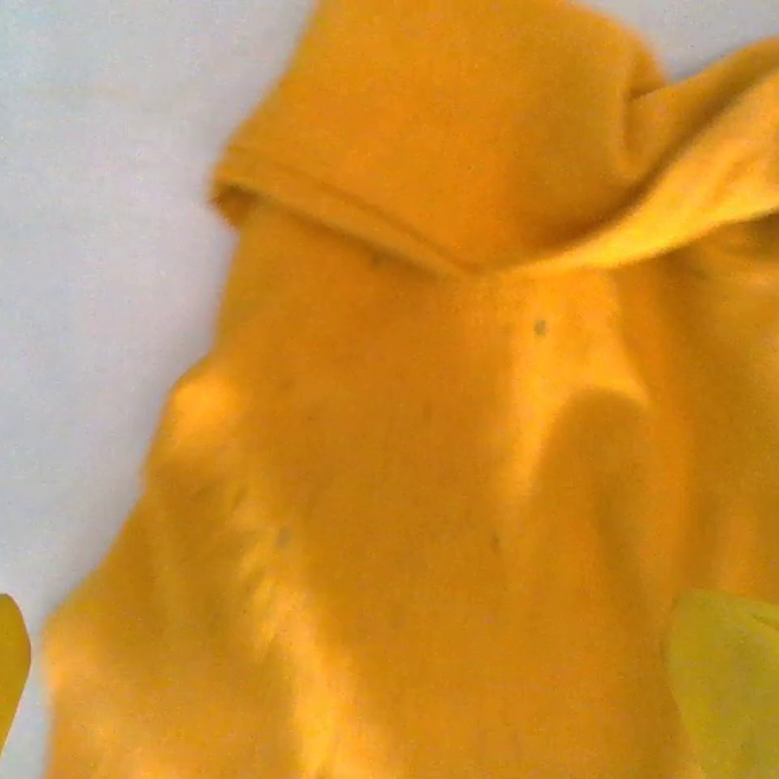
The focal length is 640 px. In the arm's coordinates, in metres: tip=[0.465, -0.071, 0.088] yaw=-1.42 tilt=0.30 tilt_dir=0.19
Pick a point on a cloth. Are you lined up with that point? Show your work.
Cloth: at (516, 393)
Going straight down, the gripper lands at: (344, 489)
Offset right in the image: about 0.042 m
Offset up in the image: about 0.024 m
Image right, in the arm's axes = (cos(yaw), sin(yaw)) = (cos(-1.42), sin(-1.42)) = (0.150, -0.989)
Image up, in the arm's axes = (-sin(yaw), cos(yaw)) = (0.989, 0.150)
Move = offset right * image right + offset up * image up = 0.042 * (0.150, -0.989) + 0.024 * (0.989, 0.150) = (0.030, -0.038) m
Goal = tip + move = (0.465, -0.071) + (0.030, -0.038) = (0.495, -0.109) m
Length of the move = sqrt(0.030^2 + (-0.038)^2) = 0.048 m
Lined up (within 0.02 m)? 0.048 >= 0.02, so no
